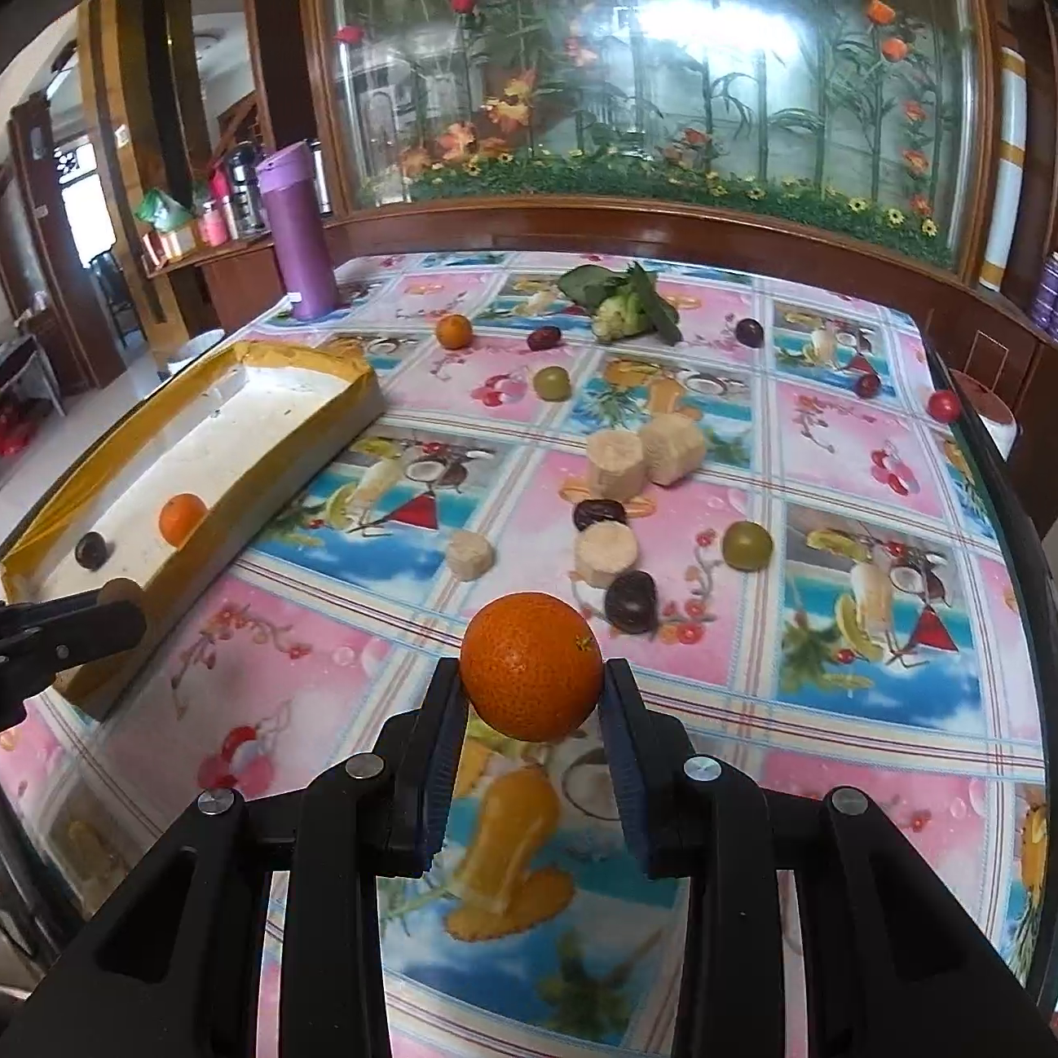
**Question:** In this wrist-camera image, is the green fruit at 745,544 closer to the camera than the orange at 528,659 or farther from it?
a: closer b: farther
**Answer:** b

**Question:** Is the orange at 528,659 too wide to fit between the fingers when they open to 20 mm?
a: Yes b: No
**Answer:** a

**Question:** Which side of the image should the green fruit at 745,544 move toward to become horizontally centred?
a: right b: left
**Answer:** b

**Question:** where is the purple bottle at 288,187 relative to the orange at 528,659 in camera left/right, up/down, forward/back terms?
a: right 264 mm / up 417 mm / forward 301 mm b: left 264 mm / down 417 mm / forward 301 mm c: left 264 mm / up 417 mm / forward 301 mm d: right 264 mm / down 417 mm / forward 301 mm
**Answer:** c

